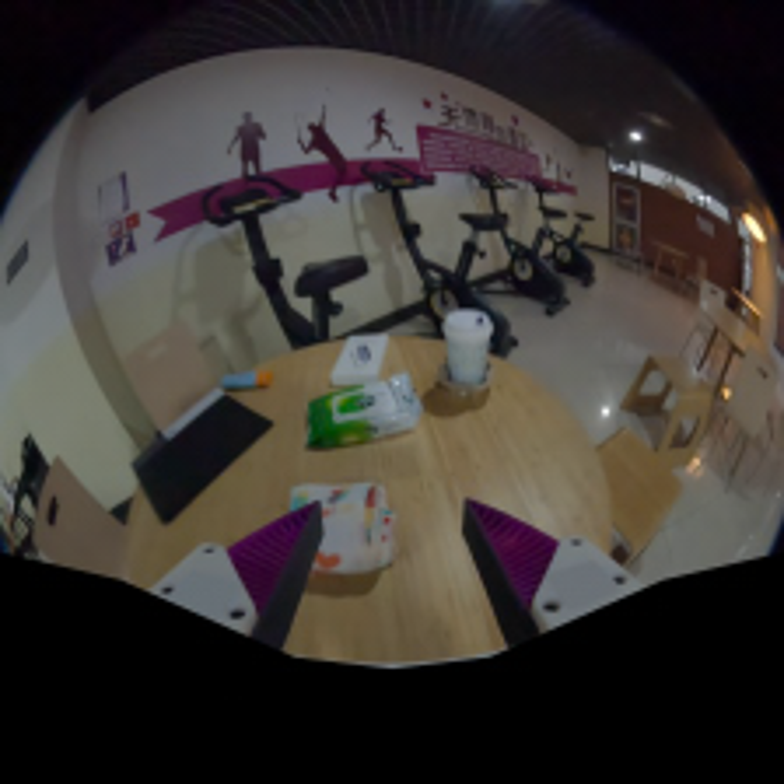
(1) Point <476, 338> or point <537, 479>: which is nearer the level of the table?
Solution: point <537, 479>
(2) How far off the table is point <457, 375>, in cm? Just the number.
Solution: 4.9
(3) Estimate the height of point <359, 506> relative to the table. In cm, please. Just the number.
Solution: 6.9
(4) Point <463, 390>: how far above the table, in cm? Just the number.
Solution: 2.0
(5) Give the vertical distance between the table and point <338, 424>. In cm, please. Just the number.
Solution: 3.4
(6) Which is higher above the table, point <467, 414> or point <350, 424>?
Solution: point <350, 424>
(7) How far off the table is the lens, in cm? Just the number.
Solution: 38.7
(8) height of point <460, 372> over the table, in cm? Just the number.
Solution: 5.8
